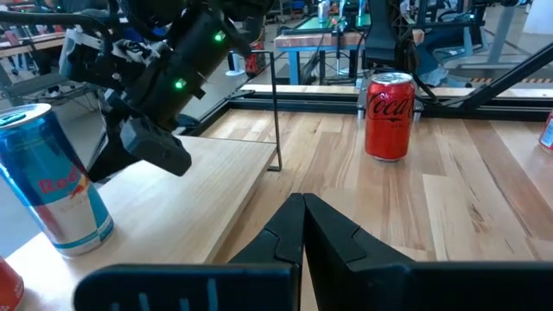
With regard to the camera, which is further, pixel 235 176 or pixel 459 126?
pixel 459 126

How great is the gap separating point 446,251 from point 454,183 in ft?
0.423

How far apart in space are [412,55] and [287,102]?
271 mm

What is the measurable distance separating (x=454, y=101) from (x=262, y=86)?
1.507 ft

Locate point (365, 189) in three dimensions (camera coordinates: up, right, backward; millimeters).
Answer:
(-43, 120, -383)

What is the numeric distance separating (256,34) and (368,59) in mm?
300

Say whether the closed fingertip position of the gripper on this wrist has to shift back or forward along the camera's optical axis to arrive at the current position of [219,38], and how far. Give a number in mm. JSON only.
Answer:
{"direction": "forward", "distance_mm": 156}

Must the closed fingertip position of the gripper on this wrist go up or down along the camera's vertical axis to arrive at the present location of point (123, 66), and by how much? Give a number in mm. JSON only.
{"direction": "up", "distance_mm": 97}

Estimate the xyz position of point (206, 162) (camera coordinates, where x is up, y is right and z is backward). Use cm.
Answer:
(-0.7, -10.0, -39.3)

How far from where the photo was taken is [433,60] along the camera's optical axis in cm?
252.7

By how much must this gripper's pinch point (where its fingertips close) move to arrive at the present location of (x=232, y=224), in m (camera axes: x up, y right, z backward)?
(-0.051, -0.058, -0.187)

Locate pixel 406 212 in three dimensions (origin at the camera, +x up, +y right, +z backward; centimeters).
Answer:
(-6.6, 15.7, -34.0)

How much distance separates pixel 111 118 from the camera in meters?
0.263

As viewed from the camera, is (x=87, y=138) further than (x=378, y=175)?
Yes

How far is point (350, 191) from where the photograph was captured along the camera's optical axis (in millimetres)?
382

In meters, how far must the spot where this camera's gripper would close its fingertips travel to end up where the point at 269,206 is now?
0.267

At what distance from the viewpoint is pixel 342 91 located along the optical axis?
0.727 m

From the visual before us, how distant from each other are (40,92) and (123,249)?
12.529ft

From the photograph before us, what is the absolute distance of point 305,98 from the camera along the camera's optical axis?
0.669m

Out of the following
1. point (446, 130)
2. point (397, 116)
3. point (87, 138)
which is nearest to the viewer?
point (397, 116)

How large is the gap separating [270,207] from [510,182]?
32.1 centimetres

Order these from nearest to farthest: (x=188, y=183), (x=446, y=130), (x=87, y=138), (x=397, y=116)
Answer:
(x=188, y=183), (x=397, y=116), (x=446, y=130), (x=87, y=138)

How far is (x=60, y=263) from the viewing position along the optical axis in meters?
0.257

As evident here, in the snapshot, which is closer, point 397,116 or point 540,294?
point 540,294

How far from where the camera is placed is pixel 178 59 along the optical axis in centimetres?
26.0

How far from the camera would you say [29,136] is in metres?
0.211

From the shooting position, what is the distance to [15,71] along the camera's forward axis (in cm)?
269.5
